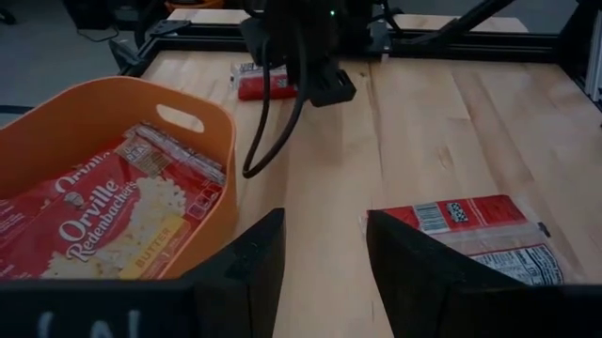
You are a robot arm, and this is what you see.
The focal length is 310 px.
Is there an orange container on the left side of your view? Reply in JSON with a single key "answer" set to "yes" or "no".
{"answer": "yes"}

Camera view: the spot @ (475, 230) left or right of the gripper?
Right.

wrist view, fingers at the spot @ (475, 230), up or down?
Down.

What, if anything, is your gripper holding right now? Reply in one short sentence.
My gripper isn't holding anything.

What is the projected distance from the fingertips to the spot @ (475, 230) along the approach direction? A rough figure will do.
17 centimetres.

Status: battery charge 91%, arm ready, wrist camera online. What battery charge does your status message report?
91% battery charge

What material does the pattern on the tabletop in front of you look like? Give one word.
Wood

